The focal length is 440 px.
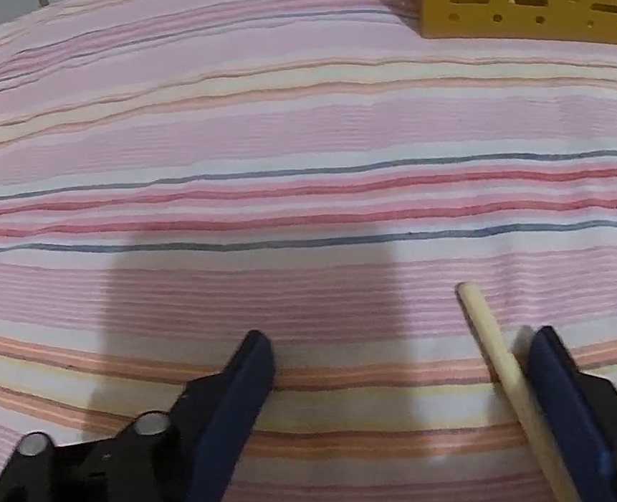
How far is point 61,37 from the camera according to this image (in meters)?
0.280

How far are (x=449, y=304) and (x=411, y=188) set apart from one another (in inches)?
1.74

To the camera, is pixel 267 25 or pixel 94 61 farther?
pixel 94 61

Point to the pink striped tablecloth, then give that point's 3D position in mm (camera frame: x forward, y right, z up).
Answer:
[256,128], at (177, -23, 50)

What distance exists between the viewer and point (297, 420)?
0.375ft

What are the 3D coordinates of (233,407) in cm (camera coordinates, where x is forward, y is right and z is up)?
(9.2, -1.7, -3.4)

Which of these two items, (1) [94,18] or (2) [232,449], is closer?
(2) [232,449]

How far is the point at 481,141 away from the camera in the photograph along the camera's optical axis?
0.497ft

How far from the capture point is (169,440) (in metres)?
0.078

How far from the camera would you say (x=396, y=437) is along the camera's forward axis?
10.7 cm

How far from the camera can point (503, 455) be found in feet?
0.319

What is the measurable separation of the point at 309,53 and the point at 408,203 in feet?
0.339

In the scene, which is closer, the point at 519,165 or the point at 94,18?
the point at 519,165

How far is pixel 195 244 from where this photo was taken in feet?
0.496

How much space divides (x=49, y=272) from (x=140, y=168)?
0.058 metres

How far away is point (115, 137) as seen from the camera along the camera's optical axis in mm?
193

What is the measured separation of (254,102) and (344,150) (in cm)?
5.3

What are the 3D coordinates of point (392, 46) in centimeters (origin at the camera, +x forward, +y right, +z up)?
(19.4, 3.7, 9.8)
